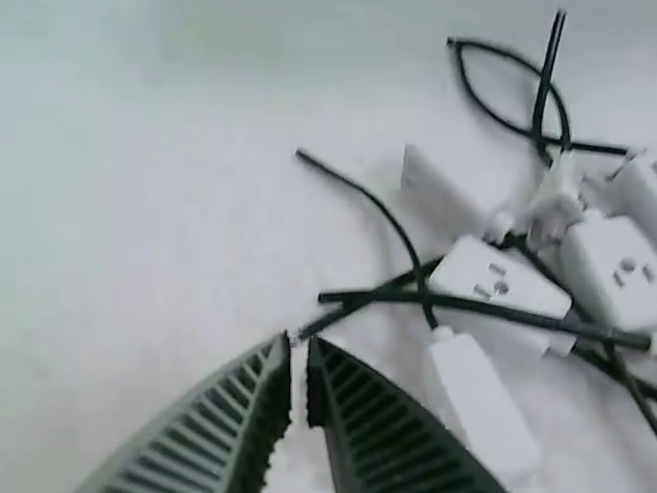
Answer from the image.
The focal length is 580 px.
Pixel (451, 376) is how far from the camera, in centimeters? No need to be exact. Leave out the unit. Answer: 19
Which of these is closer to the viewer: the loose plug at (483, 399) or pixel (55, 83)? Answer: loose plug at (483, 399)
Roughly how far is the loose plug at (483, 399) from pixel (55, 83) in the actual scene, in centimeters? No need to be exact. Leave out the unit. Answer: 24
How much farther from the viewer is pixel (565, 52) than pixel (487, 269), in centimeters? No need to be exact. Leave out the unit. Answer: 7
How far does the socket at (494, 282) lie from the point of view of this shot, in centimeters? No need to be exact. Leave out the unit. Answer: 20
